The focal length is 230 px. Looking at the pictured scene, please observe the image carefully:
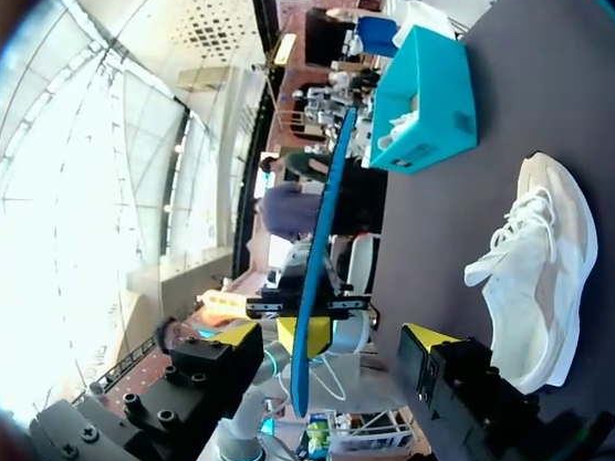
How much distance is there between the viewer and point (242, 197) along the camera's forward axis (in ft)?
23.68

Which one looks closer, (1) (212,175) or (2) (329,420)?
(2) (329,420)

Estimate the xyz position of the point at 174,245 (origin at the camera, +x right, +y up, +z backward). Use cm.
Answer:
(-369.9, -38.1, -568.3)

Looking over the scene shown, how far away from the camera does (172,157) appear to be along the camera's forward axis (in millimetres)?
5447

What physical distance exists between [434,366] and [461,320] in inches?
15.31

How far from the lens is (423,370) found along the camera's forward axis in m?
0.07

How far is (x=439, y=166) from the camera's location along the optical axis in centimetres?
50.6

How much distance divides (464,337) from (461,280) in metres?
0.11

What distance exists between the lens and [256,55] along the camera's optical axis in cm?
540.5

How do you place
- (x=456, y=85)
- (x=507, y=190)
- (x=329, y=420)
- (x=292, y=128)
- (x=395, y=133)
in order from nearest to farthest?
1. (x=507, y=190)
2. (x=456, y=85)
3. (x=395, y=133)
4. (x=329, y=420)
5. (x=292, y=128)

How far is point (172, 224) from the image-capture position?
5.59 meters

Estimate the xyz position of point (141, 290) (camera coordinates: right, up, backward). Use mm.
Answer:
(-4050, -1350, -4426)

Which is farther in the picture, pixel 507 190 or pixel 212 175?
pixel 212 175

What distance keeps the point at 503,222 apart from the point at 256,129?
778.7 cm

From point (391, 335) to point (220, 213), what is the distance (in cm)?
677.2

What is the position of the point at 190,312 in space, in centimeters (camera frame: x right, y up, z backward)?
(-328.3, -219.6, -559.7)

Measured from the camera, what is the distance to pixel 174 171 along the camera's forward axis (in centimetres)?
558.1

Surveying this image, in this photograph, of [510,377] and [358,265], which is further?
[358,265]

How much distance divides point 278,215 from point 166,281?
470.9 cm

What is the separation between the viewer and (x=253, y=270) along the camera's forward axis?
723.1 centimetres

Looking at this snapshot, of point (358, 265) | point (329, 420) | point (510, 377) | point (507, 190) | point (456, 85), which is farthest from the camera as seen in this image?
point (329, 420)

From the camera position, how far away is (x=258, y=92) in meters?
6.61

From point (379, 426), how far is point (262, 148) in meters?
7.51
